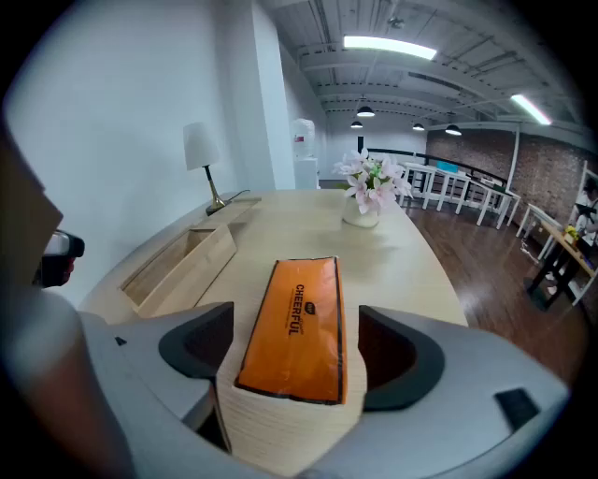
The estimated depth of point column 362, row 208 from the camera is 0.301 meters.
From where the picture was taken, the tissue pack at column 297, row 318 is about 0.112 meters away.
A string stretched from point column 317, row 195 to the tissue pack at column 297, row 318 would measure 0.581 meters.
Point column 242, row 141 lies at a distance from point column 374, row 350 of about 1.258 meters.
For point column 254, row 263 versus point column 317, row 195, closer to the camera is point column 254, row 263.
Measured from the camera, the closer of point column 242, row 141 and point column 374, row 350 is point column 374, row 350.
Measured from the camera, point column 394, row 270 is 0.230 meters away.
